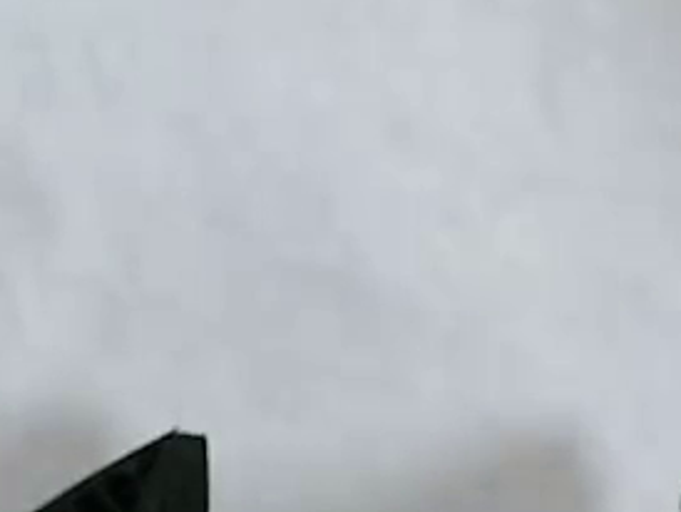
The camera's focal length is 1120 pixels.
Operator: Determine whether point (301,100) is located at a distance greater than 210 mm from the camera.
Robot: nope
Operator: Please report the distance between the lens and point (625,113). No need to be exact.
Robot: 160 mm
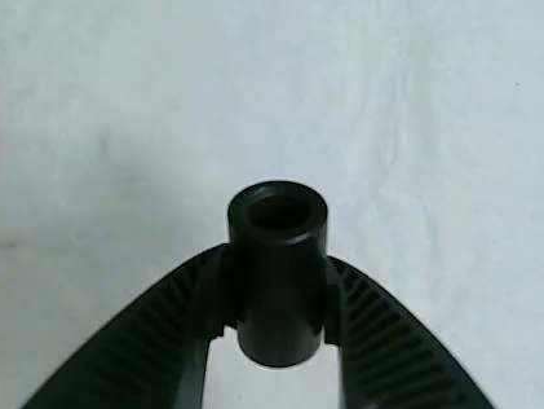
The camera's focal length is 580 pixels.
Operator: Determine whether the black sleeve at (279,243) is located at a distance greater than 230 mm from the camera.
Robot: nope
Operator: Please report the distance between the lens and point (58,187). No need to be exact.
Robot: 175 mm
